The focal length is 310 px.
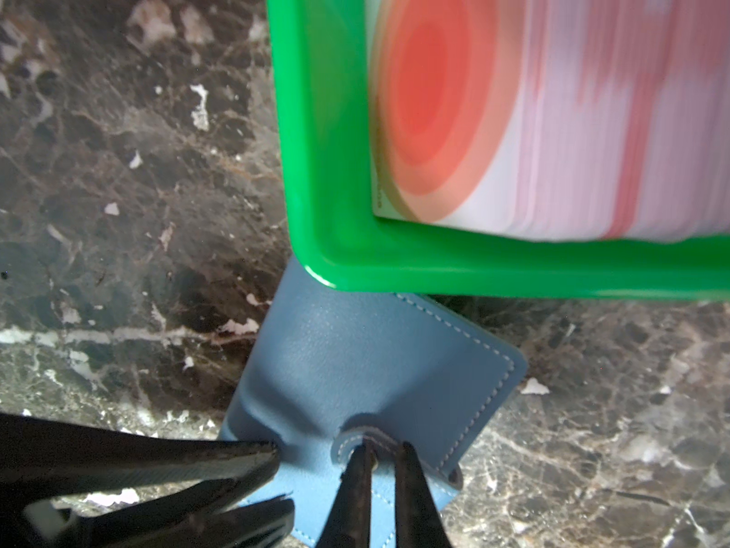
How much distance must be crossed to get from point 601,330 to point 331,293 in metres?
0.085

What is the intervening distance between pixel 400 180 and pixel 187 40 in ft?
0.265

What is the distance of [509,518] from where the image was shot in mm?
114

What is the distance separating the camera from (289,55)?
0.055 m

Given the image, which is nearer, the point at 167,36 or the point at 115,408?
the point at 167,36

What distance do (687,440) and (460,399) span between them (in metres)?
0.080

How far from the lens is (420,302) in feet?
0.281

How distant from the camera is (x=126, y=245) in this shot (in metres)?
0.121

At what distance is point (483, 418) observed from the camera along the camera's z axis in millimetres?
91

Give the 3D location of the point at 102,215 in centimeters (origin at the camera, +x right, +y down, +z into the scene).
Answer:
(-9.7, -2.0, 12.0)

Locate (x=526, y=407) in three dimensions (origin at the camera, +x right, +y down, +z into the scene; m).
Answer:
(0.057, 0.043, 0.103)

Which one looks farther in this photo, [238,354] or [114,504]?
[114,504]

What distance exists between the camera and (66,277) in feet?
0.427

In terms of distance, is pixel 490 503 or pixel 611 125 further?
pixel 490 503

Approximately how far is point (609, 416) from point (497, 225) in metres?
0.093

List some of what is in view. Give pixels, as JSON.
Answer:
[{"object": "bright green plastic tray", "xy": [321, 142]}]

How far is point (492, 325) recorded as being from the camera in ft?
0.325

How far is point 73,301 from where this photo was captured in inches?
5.20
